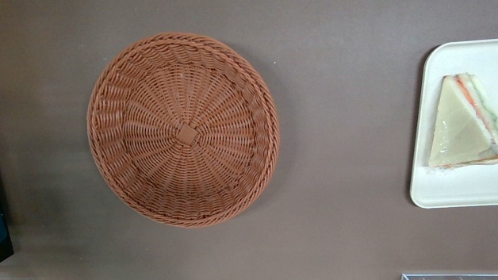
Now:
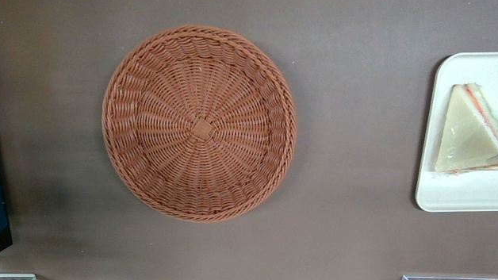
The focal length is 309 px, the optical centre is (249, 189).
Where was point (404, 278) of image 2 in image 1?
[403, 276]
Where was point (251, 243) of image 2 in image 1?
[245, 245]
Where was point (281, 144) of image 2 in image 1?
[265, 146]
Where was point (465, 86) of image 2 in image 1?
[456, 77]
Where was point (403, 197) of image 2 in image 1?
[397, 194]
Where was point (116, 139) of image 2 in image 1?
[103, 149]
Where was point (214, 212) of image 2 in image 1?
[203, 216]
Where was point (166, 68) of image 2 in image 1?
[147, 76]
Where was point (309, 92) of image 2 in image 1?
[293, 92]
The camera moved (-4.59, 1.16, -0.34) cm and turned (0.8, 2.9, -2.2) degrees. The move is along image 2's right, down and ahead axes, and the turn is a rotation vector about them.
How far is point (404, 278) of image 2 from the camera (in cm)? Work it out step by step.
In image 1: (403, 276)
Lens distortion: small
Corrected for the turn = (403, 276) rotated by (-0.8, -2.9, 2.2) degrees = (381, 284)
Shift in x = 381 − 404 = -23 px
Pixels from centre = 381 − 249 = 132 px
Depth = (focal length × move right − pixels from centre × move ahead) ÷ shift = (309 × (-4.59) − 132 × (-0.34)) ÷ (-23) = (-1418.31 − (-44.88)) ÷ (-23) = -1373.43 ÷ (-23) = 59.7 cm
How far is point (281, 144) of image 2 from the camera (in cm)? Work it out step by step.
In image 1: (265, 146)
Lens distortion: small
Corrected for the turn = (265, 146) rotated by (-0.8, -2.9, 2.2) degrees = (251, 151)
Shift in x = 251 − 281 = -30 px
Pixels from centre = 251 − 249 = 2 px
Depth = (focal length × move right − pixels from centre × move ahead) ÷ shift = (309 × (-4.59) − 2 × (-0.34)) ÷ (-30) = (-1418.31 − (-0.68)) ÷ (-30) = -1417.63 ÷ (-30) = 47.3 cm
